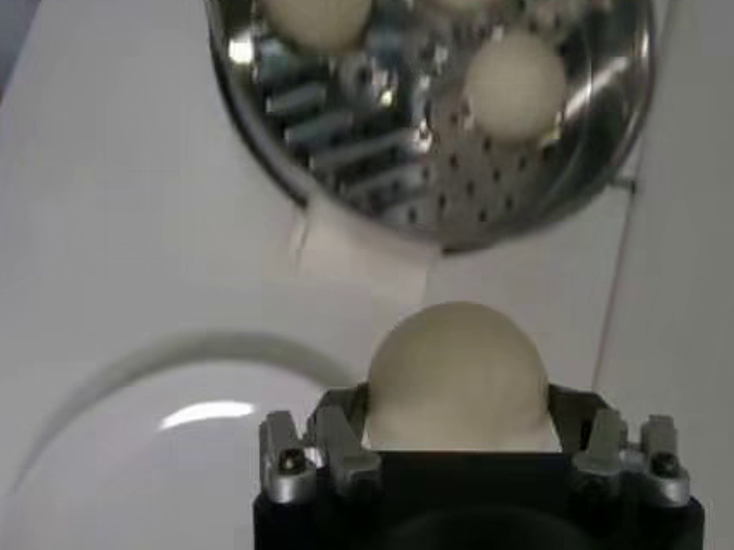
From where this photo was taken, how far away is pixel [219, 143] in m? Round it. 0.52m.
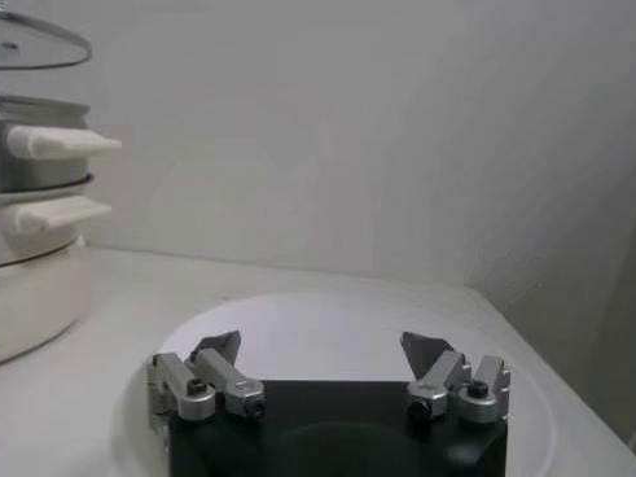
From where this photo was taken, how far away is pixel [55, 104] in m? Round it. 0.34m.
